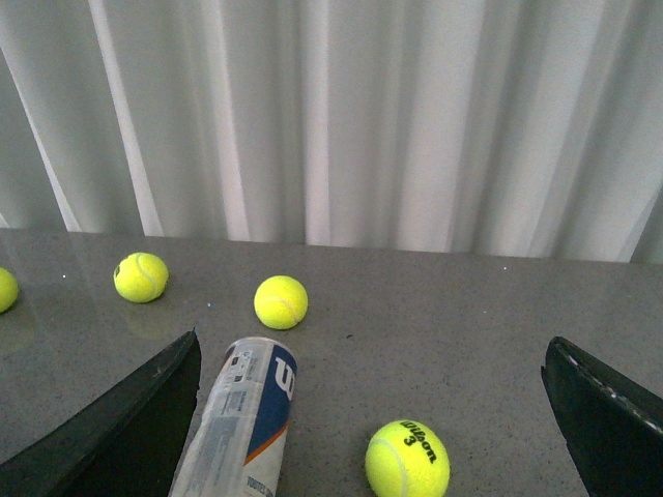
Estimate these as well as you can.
(1) If the can at (x=233, y=458) were moved slightly rightward in the frame, would it get farther from the ball at (x=406, y=455) in the image?
Solution: No
(2) If a sheet slid horizontally across the camera's lens and covered the can at (x=233, y=458) before the ball at (x=406, y=455), which side did it come in from, left or right?
Solution: Left
